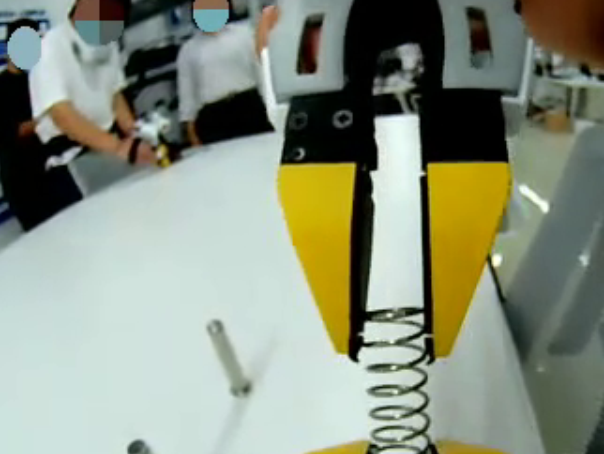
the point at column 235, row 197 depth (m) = 0.77
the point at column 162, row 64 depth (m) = 2.19
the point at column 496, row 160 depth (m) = 0.08
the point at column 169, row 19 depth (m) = 3.03
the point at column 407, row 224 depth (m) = 0.49
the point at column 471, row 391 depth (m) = 0.22
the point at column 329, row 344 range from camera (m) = 0.30
